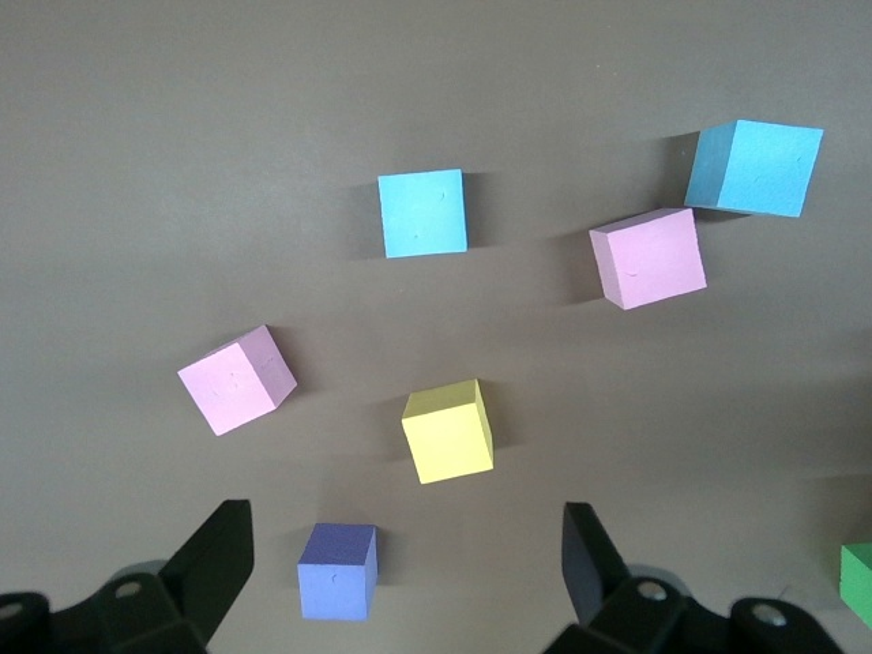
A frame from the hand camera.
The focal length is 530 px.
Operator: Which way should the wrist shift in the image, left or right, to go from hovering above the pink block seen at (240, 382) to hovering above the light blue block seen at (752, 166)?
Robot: Right
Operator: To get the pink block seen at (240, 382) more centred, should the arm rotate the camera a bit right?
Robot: No
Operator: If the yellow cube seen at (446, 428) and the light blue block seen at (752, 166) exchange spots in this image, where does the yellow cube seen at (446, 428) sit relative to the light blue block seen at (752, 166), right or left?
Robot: Right
